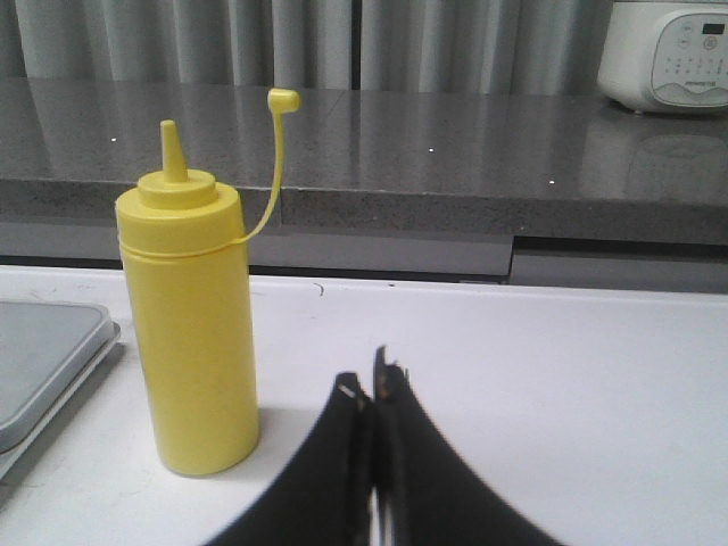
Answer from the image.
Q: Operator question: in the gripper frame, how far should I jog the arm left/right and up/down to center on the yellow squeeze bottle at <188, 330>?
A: 0.093 m to the left, 0.065 m down
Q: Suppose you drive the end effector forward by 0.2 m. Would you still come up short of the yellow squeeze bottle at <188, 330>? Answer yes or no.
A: no
